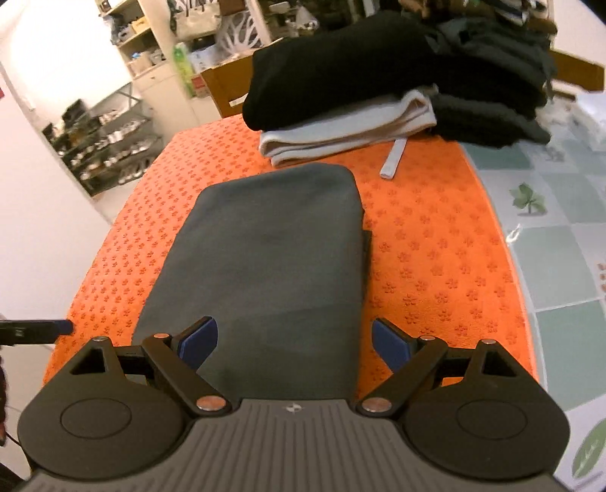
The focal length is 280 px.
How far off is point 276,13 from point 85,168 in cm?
305.7

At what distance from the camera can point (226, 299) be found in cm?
20.5

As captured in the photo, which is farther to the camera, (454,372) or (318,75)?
(318,75)

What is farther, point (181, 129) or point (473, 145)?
point (181, 129)

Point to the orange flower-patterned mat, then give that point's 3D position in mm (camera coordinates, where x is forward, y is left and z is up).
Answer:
[435, 257], at (244, -131, -2)

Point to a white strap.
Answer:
(391, 159)

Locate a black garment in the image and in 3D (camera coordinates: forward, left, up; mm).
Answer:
(359, 64), at (290, -80, 238)

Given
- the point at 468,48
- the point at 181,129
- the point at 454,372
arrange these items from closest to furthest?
the point at 454,372 < the point at 468,48 < the point at 181,129

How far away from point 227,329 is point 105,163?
3.396 metres

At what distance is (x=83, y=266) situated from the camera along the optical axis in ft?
4.020

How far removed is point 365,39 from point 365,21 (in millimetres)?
73

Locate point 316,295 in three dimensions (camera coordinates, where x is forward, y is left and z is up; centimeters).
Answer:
(18.6, -1.4, -2.7)

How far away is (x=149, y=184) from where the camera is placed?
1.623 ft

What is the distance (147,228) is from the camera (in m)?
0.402

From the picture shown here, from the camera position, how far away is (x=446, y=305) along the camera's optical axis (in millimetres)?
214

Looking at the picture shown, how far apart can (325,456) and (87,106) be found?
11.607 ft

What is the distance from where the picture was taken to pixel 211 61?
1.986 meters

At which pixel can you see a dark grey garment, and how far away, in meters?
(265, 265), 0.215 meters

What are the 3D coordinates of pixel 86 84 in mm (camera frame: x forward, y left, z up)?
(1955, 2199, 1802)

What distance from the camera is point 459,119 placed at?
30.9cm

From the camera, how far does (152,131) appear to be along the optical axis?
2.431 meters
